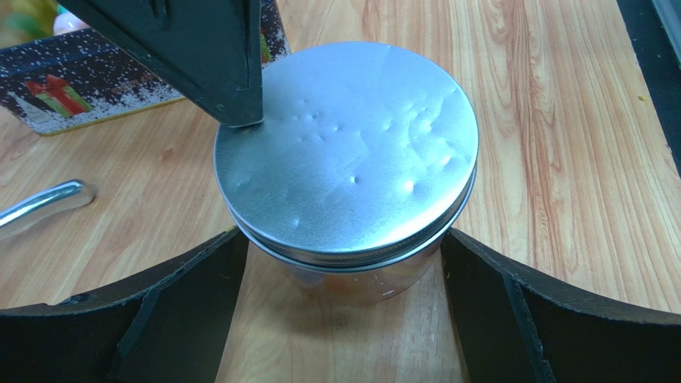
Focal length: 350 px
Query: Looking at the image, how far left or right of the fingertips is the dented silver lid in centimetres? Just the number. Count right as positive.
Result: +0.3
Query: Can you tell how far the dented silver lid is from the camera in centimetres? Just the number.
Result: 10.0
